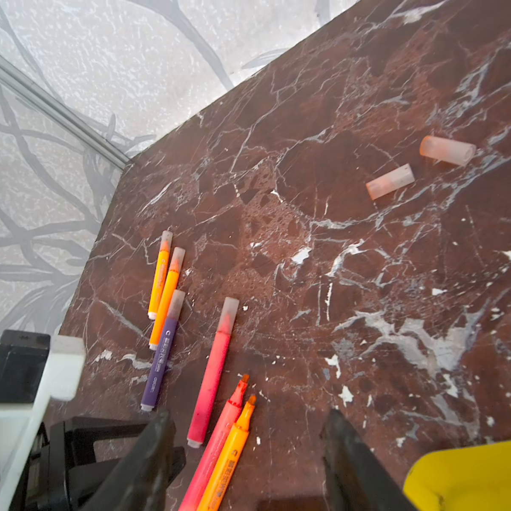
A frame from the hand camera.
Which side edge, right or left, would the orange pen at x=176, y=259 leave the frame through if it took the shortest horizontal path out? left
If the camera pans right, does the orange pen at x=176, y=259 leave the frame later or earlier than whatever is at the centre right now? earlier
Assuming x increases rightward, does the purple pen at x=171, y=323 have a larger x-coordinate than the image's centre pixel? no
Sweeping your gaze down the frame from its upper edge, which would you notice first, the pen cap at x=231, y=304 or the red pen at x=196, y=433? the pen cap
